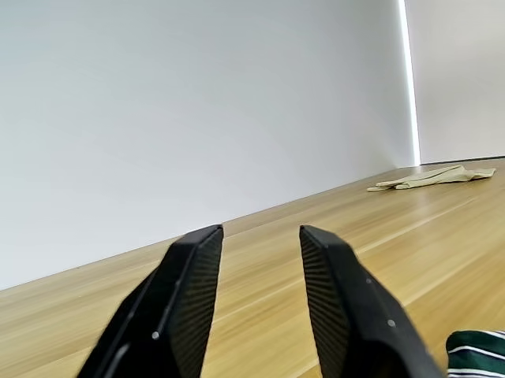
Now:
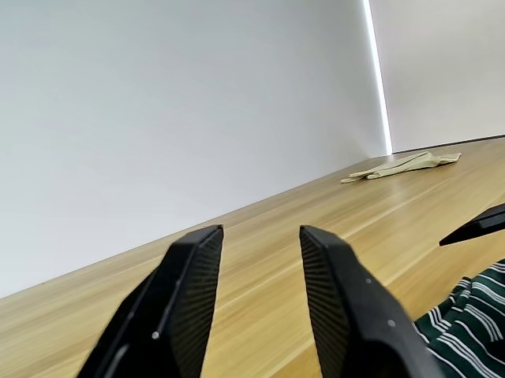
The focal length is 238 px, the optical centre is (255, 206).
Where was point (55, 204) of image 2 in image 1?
[92, 196]
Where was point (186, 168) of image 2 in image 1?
[213, 168]
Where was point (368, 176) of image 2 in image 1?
[396, 186]
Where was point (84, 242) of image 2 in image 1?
[115, 234]
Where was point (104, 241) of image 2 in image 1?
[133, 234]
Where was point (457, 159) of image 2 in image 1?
[491, 174]
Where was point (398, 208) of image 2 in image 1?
[427, 221]
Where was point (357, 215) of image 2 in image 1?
[383, 226]
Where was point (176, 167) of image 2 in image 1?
[203, 167]
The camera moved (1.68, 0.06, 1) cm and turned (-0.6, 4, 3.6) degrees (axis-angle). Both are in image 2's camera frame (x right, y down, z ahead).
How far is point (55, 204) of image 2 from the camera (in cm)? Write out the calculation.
In image 1: (92, 196)
Lens distortion: small
With the camera's turn undone = (92, 196) rotated by (0.6, -4, -3.6) degrees = (66, 204)
Shift in x = 66 - 55 = 11 px
Pixels from centre = 66 - 255 = -189 px
Depth = (focal length * move right - pixels from centre * move ahead) / shift = (238 * 1.68 - (-189) * 1) / 11 = (399.84 - (-189)) / 11 = 588.84 / 11 = 53.5 cm
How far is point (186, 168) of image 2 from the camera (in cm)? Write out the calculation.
In image 1: (213, 168)
Lens distortion: small
With the camera's turn undone = (213, 168) rotated by (0.6, -4, -3.6) degrees = (193, 168)
Shift in x = 193 - 186 = 7 px, too small to triangulate
Depth by eye: about 66.8 cm
